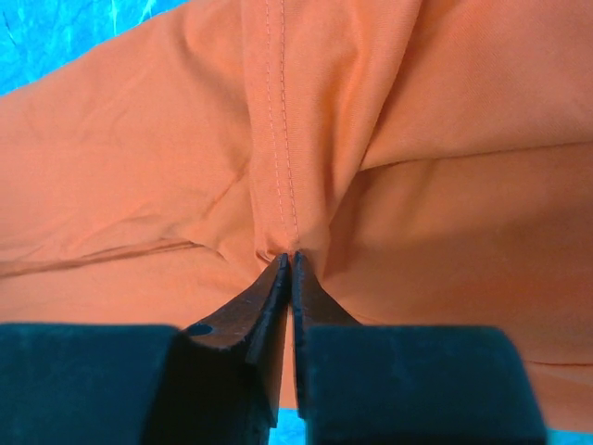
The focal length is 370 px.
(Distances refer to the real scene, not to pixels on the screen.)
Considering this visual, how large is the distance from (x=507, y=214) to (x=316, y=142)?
7.9 centimetres

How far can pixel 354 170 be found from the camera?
0.143 meters

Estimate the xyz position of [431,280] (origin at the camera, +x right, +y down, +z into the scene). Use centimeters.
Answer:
(5.4, 2.5, 15.4)

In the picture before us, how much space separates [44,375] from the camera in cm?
3.1

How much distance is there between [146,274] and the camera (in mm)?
211

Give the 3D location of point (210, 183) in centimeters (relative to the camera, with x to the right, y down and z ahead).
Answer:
(-4.5, -1.8, 17.7)

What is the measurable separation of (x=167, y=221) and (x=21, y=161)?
12.6cm

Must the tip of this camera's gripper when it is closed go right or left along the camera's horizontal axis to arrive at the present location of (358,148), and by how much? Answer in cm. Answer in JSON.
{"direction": "right", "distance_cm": 2.6}

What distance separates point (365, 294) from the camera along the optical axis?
0.539ft

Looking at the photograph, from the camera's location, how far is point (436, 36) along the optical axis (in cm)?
12.8

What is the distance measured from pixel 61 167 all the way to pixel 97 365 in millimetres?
238

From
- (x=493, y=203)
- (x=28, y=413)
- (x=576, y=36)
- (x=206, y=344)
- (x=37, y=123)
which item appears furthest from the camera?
(x=37, y=123)

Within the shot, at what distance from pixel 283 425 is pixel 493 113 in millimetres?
191

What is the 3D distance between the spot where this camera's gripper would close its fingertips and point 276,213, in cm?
2.2

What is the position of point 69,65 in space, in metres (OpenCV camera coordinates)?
(-0.133, -0.088, 0.204)

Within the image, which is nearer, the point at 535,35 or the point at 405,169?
the point at 535,35

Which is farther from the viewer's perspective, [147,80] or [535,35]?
[147,80]

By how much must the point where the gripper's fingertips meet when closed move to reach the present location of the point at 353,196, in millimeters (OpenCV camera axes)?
(27, -29, 7)

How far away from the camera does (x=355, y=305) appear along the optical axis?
0.167m

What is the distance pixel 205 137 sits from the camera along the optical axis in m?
0.172

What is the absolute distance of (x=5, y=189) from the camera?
248 mm

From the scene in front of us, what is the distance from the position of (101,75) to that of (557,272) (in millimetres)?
235

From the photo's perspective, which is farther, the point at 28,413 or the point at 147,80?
the point at 147,80

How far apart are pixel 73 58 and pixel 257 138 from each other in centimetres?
15.0

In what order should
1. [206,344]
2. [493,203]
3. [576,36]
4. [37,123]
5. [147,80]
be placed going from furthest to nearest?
[37,123] → [147,80] → [493,203] → [576,36] → [206,344]

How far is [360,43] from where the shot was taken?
13.1 cm

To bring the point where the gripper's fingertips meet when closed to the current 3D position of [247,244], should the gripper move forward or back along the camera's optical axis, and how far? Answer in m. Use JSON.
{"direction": "forward", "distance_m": 0.024}
